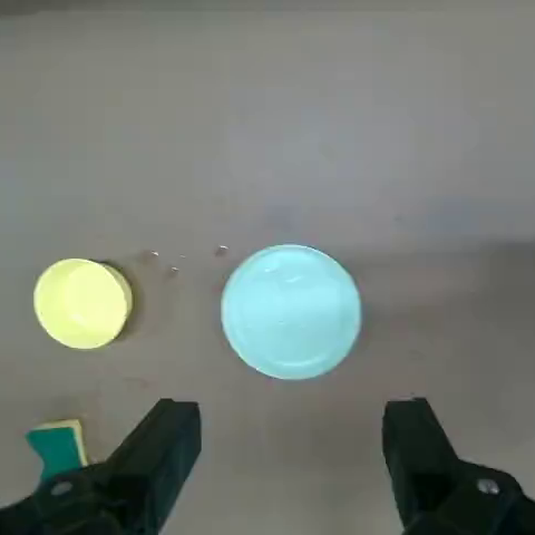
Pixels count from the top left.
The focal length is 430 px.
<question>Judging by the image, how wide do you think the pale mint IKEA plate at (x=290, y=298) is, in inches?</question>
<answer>7.3 inches</answer>
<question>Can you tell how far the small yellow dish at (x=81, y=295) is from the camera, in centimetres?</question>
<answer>58.7 centimetres</answer>
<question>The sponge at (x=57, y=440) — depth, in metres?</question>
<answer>0.607 metres</answer>
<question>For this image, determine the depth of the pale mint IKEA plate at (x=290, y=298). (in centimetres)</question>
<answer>58.6 centimetres</answer>
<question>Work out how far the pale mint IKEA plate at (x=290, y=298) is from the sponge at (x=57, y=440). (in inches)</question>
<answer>15.4 inches</answer>
